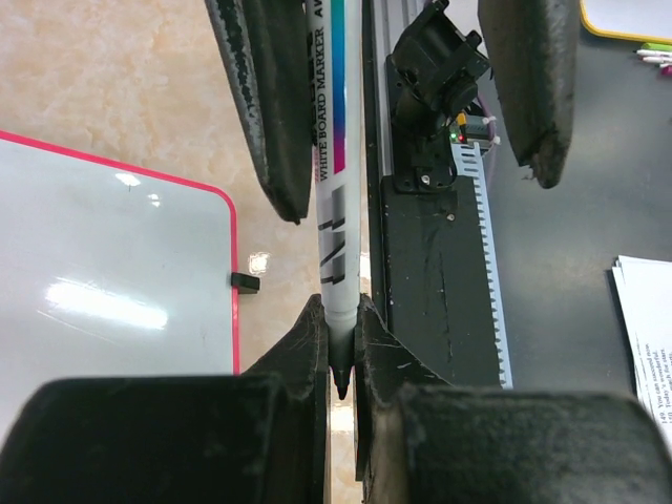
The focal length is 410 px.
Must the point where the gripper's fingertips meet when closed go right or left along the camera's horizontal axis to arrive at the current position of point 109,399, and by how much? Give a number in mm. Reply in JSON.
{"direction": "left", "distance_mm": 20}

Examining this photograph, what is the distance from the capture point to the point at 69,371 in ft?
0.920

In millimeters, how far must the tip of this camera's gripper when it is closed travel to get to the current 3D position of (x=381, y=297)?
297

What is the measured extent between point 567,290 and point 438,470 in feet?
1.685

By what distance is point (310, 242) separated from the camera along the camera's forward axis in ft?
1.468

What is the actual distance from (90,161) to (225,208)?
12.1 cm

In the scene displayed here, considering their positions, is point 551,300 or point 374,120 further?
point 374,120

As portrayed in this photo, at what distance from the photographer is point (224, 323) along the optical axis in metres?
0.371

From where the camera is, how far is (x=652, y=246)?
0.511m

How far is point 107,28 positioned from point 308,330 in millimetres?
554

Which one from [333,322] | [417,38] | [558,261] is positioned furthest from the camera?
[558,261]

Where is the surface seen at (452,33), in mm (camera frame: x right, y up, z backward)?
(98, 195, -361)

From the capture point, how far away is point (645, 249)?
50.8 centimetres

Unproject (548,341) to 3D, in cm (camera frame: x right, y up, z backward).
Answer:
(22.9, -9.9, -45.1)

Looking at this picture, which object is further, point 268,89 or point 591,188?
point 591,188

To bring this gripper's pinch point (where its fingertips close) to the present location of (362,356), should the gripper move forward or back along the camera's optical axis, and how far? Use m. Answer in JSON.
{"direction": "back", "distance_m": 0.060}

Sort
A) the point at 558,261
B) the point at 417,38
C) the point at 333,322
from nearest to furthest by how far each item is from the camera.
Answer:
the point at 333,322, the point at 417,38, the point at 558,261

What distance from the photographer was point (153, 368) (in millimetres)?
319

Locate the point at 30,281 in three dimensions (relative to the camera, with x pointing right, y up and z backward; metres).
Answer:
(-0.213, -0.020, -0.278)

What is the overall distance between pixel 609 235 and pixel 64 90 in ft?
2.185

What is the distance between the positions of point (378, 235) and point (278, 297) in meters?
0.133

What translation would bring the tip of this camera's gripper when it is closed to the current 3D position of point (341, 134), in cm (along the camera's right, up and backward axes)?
(-0.1, 4.4, 6.1)

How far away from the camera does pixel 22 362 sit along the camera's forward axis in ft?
0.866

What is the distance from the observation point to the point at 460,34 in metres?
0.361

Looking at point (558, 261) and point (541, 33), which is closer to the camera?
point (541, 33)

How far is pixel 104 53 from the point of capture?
479 mm

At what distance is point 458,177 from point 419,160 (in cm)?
5.5
